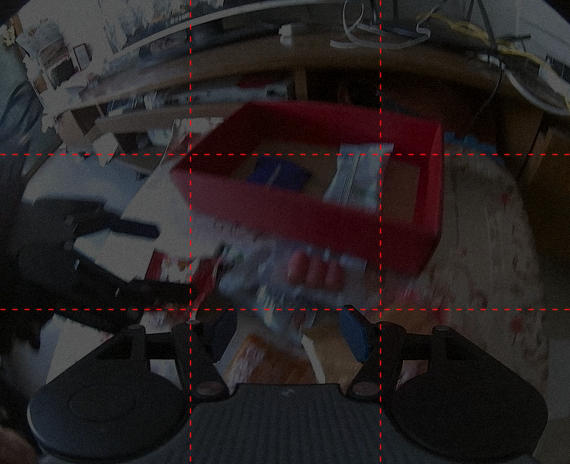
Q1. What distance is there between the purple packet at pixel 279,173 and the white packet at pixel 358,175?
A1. Around 99 millimeters.

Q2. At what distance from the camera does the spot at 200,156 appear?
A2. Around 308 millimeters.

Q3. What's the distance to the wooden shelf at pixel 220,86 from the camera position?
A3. Around 443 millimeters.

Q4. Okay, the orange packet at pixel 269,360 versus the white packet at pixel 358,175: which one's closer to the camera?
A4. The orange packet.

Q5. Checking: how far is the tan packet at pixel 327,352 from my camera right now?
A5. Around 199 millimeters.

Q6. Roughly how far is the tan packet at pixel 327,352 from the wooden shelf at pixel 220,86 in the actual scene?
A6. Around 498 millimeters.

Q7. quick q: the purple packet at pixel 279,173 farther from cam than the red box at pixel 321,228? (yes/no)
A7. Yes.

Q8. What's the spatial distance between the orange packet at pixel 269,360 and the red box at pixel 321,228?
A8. Around 123 millimeters.

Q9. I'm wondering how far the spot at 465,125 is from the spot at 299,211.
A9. Around 381 millimeters.

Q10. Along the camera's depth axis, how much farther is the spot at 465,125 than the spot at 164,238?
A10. Around 47 millimeters.

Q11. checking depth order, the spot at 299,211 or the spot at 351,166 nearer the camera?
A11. The spot at 299,211.

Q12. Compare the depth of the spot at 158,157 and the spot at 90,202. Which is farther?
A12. The spot at 158,157.

